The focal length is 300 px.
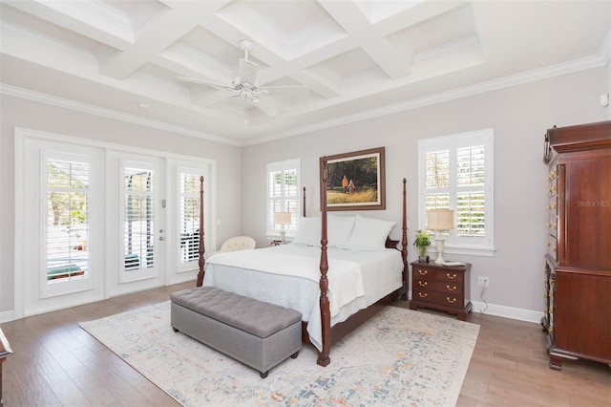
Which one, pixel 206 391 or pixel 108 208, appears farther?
pixel 108 208

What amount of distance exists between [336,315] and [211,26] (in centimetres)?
293

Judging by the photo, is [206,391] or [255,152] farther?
[255,152]

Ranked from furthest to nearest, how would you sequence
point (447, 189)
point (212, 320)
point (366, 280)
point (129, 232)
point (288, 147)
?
point (288, 147) → point (129, 232) → point (447, 189) → point (366, 280) → point (212, 320)

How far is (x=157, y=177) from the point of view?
5312 mm

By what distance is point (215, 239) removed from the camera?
243 inches

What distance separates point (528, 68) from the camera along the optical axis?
135 inches

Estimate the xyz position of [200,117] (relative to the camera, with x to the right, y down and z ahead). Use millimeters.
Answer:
(-1769, -1446, 5098)

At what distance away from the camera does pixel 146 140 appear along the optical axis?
5.15m

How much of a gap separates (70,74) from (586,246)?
540cm

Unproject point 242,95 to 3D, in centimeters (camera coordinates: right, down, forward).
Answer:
(-67, -115, 320)

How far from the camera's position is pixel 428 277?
382 cm

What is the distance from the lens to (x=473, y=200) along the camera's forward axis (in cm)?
389

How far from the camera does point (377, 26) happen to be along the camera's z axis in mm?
2771

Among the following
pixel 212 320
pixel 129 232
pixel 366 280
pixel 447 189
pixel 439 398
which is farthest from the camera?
pixel 129 232

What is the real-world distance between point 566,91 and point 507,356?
2946 mm

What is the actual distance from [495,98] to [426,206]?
1.59 m

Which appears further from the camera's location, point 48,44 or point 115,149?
point 115,149

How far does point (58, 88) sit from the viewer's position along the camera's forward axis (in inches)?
151

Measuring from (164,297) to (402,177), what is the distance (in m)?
4.09

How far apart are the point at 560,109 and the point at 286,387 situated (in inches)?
160

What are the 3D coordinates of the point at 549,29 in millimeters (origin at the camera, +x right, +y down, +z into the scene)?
(2233, -1595, 2758)

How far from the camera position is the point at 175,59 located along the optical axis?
3434mm
